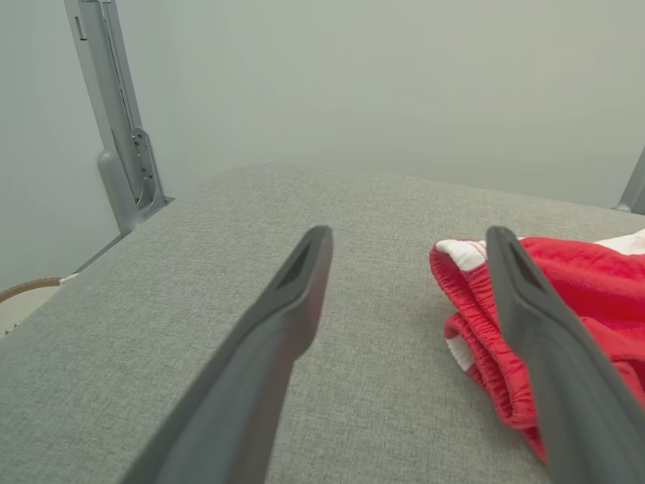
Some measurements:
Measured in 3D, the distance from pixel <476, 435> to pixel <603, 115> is 0.625 m.
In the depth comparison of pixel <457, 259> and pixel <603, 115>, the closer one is pixel <457, 259>.
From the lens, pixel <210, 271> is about 0.311 m away.
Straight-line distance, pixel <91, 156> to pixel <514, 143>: 0.737 m.
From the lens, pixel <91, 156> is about 0.721 m away.
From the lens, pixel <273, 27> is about 0.666 m away.
